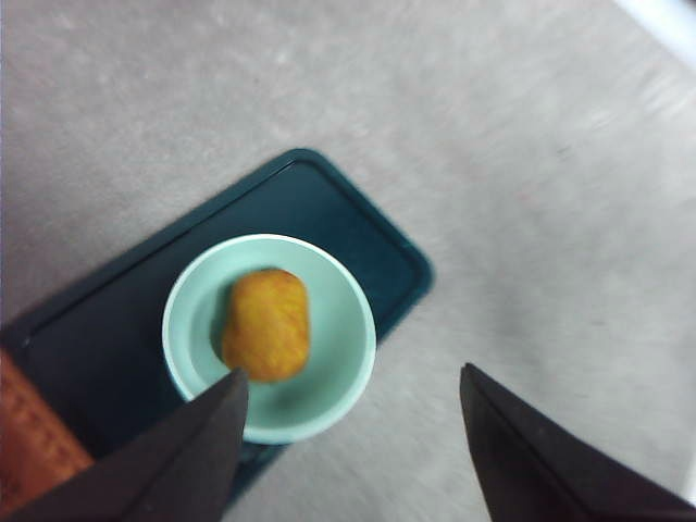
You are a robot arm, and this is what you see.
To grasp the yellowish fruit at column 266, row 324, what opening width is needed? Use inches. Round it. 2 in.
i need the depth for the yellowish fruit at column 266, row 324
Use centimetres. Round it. 30 cm.
